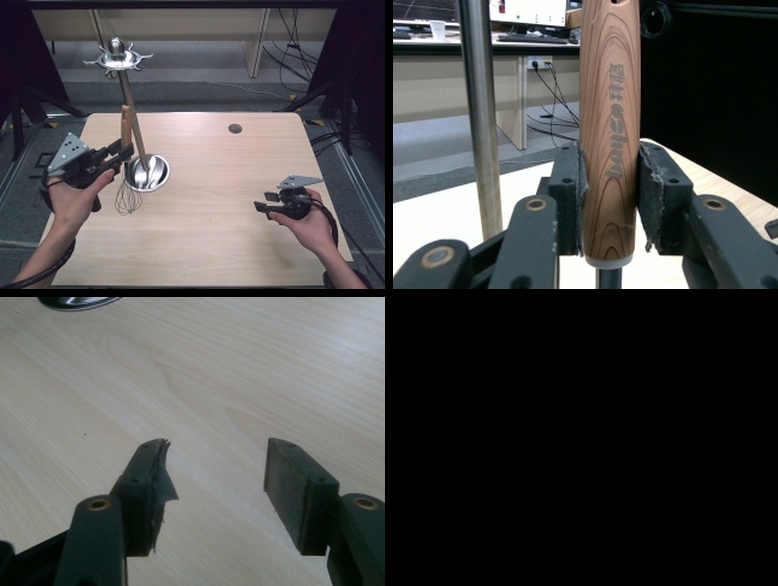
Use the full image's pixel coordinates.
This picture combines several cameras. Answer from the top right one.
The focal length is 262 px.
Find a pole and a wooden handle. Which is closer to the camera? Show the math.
Pole: at (481, 120), depth ≈ 17.8 cm
Wooden handle: at (610, 134), depth ≈ 9.4 cm
Comparison: 9.4 < 17.8
Answer: wooden handle
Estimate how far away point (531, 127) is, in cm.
212.5
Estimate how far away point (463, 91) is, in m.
1.455
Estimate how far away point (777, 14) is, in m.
1.004
